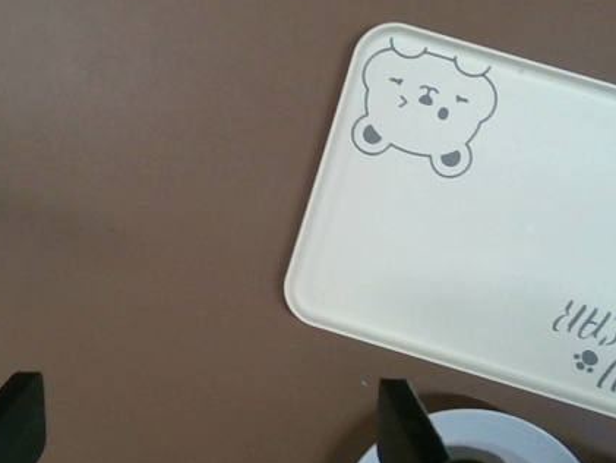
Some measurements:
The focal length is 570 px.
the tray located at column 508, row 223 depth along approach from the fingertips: 32 centimeters.
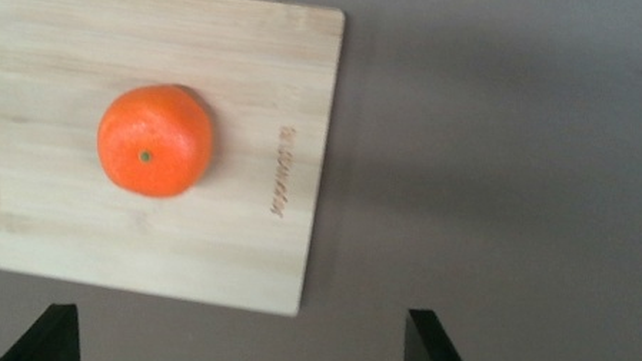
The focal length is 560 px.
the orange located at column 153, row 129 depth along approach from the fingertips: 18 centimeters.
